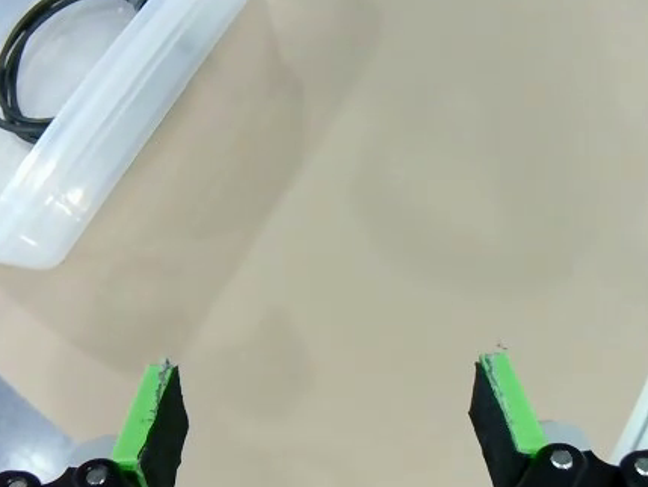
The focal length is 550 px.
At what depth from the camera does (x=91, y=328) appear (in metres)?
0.349

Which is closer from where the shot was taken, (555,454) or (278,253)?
(555,454)

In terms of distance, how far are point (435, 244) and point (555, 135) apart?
127mm

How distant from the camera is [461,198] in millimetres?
365

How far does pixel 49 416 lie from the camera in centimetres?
33.4

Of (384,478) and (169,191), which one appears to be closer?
(384,478)

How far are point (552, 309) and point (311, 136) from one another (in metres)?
0.203

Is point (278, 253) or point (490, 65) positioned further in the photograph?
point (490, 65)

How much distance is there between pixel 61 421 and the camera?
333mm

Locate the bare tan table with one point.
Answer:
[452,138]

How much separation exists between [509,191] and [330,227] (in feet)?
0.419

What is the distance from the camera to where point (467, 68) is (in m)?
0.389

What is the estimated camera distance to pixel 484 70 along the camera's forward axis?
38.9 cm

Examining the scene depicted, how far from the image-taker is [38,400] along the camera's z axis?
336mm

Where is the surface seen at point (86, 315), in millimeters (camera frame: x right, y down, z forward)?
(-163, 49, 351)

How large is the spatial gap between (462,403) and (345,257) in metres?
0.121

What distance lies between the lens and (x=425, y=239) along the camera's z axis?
1.175 feet

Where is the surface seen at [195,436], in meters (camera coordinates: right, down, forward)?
(-0.082, 0.123, 0.330)
